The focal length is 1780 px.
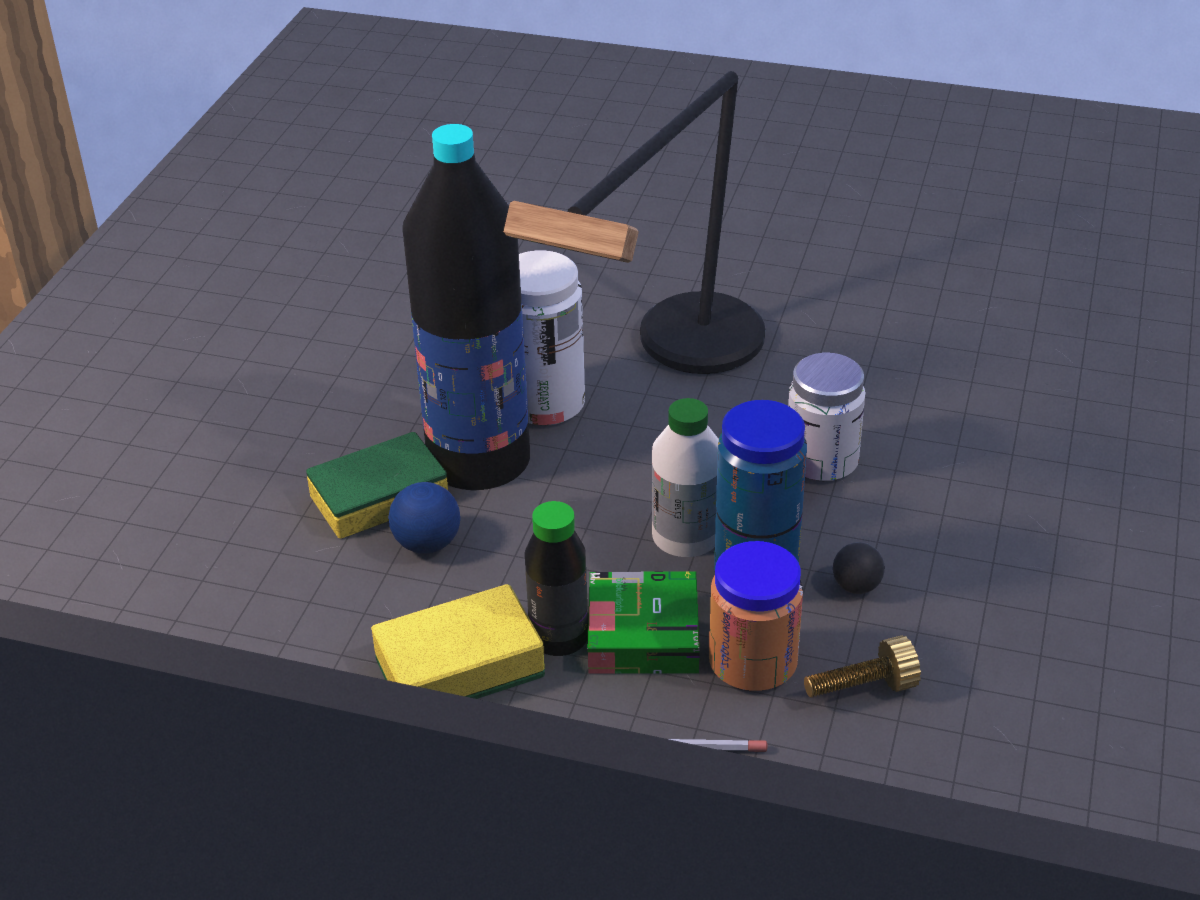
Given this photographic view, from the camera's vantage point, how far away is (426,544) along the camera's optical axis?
1.395 m

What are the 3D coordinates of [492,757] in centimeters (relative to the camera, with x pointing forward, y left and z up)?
(70.1, 4.2, -12.1)

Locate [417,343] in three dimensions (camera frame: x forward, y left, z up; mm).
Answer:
(1415, 145, 85)

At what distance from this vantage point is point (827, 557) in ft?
4.632

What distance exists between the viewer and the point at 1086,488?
4.821 feet

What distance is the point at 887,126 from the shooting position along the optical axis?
1933 mm

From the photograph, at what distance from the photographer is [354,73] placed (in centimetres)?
204.9

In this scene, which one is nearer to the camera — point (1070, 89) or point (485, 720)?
point (485, 720)

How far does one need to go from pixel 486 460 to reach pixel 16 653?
28.90 inches

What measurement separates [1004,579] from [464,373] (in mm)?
452

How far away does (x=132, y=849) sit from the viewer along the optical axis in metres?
0.821

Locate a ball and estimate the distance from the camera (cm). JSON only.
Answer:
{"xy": [858, 568], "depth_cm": 135.3}

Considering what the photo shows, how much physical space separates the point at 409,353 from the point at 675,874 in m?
0.974

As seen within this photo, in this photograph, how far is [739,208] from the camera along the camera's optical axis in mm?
1811

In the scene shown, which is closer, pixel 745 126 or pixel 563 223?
pixel 563 223

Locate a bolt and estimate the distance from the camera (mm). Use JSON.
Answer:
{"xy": [887, 666], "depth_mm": 1287}

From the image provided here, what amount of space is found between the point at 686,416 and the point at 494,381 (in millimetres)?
166

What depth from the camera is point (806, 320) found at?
1.659 meters

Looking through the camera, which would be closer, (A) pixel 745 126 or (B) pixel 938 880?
(B) pixel 938 880
